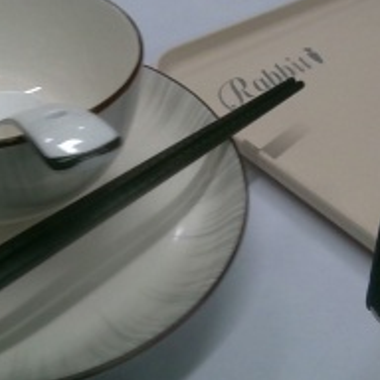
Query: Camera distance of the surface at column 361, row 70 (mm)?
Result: Roughly 307mm.
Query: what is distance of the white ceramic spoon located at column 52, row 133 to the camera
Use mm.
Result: Somewhere near 96mm.
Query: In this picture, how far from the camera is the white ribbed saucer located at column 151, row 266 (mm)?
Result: The white ribbed saucer located at column 151, row 266 sits about 168mm away.
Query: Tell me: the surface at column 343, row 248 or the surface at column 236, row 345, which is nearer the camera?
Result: The closer one is the surface at column 236, row 345.
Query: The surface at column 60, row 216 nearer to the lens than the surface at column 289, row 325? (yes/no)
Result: Yes
